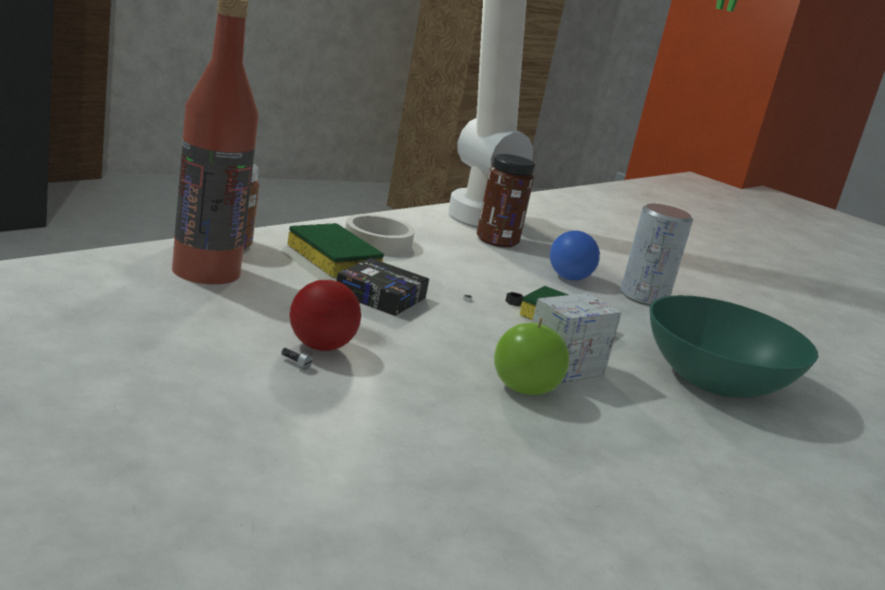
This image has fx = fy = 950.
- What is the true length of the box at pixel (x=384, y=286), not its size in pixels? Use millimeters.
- 98mm
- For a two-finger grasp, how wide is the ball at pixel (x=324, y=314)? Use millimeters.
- 68mm
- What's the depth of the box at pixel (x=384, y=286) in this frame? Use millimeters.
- 1058mm
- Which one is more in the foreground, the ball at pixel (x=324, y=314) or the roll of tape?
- The ball
